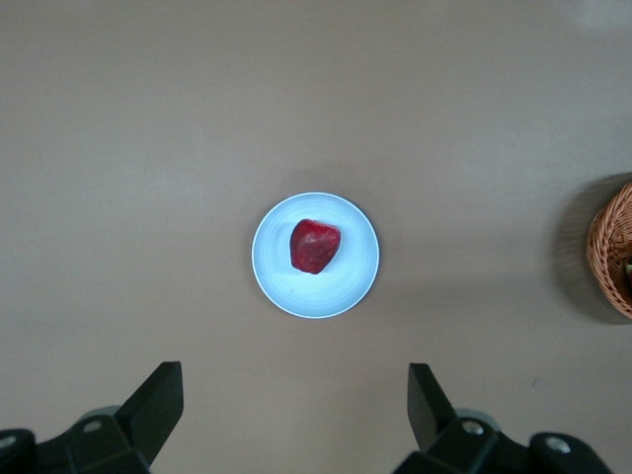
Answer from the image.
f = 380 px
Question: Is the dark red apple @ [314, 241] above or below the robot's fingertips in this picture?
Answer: above

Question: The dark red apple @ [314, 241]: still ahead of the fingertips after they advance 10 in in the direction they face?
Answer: yes

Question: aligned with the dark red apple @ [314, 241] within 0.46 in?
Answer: no

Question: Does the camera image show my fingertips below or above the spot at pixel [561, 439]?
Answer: above

